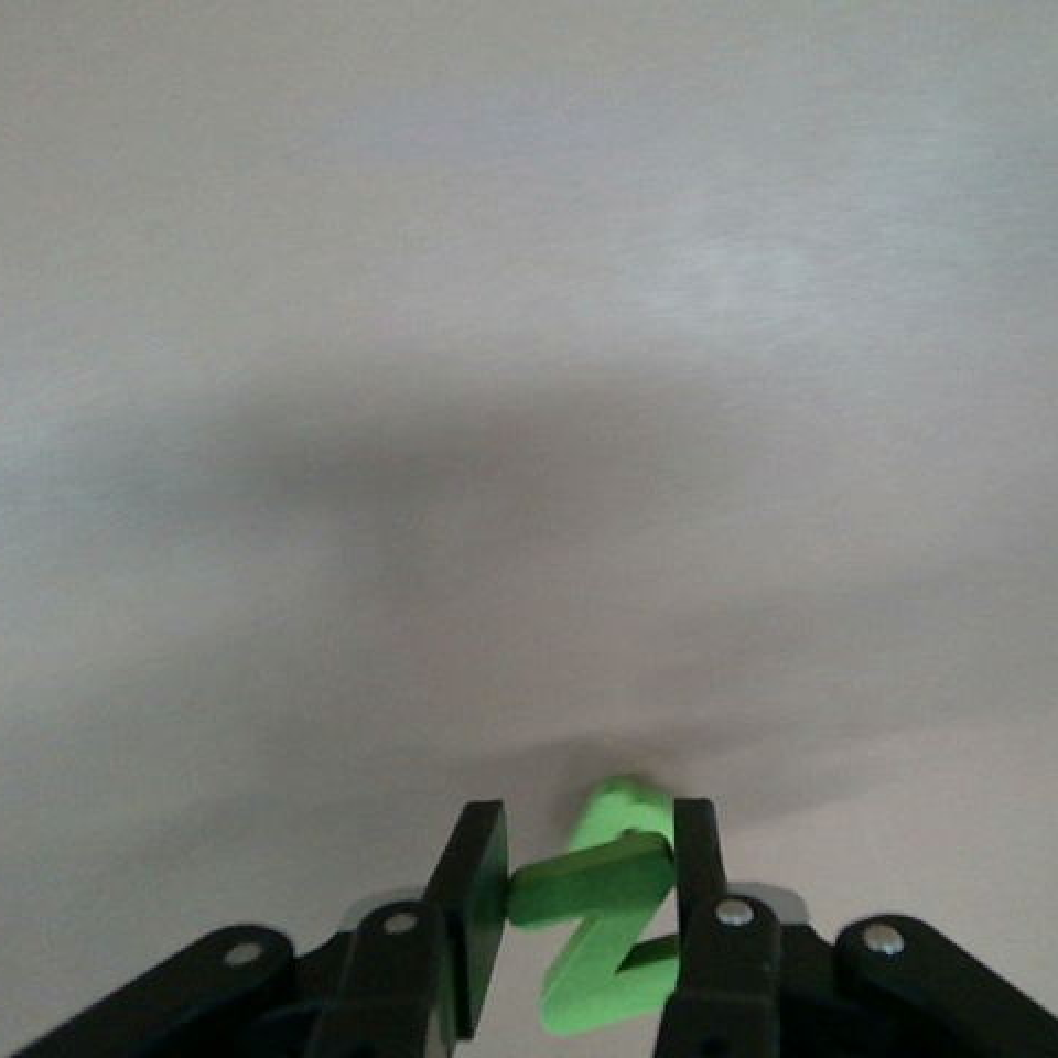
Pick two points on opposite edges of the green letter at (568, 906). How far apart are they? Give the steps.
Real size ≈ 2.7 cm
Endpoints: (507, 908), (662, 905)
Size in the image = sqrt((662 - 507)^2 + (908 - 905)^2) = 155 px
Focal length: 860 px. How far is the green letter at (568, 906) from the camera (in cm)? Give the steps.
Distance from the camera = focal length * real size / size in the image = 860 * 2.7 / 155 = 15.0 cm
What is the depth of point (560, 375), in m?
0.184
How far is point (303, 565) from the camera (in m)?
0.189
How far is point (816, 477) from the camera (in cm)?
19.2
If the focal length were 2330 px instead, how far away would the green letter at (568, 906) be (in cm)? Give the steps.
Distance from the camera = focal length * real size / size in the image = 2330 * 2.7 / 155 = 40.6 cm
